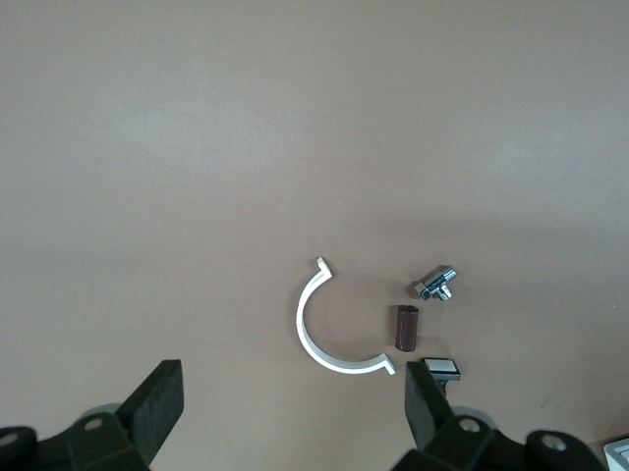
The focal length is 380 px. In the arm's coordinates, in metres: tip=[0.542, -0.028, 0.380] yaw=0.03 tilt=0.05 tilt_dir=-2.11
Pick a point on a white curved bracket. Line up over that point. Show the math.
White curved bracket: at (380, 362)
Going straight down, the gripper lands at: (318, 247)
Error right in the image ≈ 0.088 m
Error up in the image ≈ -0.170 m
Image right, in the arm's axes = (cos(yaw), sin(yaw)) = (cos(0.03), sin(0.03)) = (1.000, 0.030)
Image up, in the arm's axes = (-sin(yaw), cos(yaw)) = (-0.030, 1.000)
Move = error right * image right + error up * image up = 0.088 * (1.000, 0.030) + (-0.170) * (-0.030, 1.000) = (0.093, -0.167) m
Target = tip + move = (0.542, -0.028) + (0.093, -0.167) = (0.635, -0.195) m
Length of the move = sqrt(0.093^2 + (-0.167)^2) = 0.191 m
Lined up before the move (within 0.02 m)? 0.191 >= 0.02, so no
